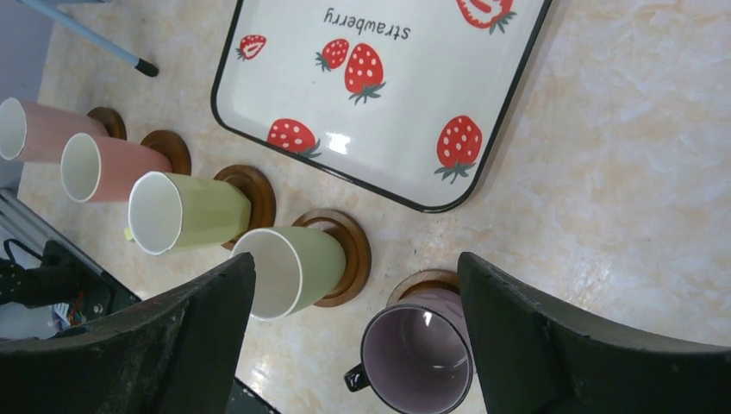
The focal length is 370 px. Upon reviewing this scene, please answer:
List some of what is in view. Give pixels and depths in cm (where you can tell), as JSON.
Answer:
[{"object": "purple-grey cup", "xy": [418, 358], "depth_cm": 36.5}, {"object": "light green cup", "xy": [289, 267]}]

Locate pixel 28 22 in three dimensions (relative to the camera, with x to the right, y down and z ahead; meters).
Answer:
(-0.602, -0.332, 0.658)

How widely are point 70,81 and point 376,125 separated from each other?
592 millimetres

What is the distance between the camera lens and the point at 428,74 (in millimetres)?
374

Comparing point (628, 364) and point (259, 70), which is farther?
point (259, 70)

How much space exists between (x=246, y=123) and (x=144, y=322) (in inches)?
16.80

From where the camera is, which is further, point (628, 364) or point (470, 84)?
point (470, 84)

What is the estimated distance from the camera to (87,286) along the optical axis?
1.989 ft

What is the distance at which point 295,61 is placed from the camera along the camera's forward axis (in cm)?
44.1

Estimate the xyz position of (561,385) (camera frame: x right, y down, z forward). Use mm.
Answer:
(39, 35, 73)

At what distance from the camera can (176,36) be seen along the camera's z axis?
530 millimetres

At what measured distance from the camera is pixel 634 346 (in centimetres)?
6.1

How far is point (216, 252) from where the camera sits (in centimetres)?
50.0

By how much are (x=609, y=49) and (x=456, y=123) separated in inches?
5.45

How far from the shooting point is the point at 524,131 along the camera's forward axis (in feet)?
1.117

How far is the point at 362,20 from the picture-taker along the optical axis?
1.328 ft

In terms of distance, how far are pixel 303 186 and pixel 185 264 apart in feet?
0.737

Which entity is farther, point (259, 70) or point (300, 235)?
point (259, 70)
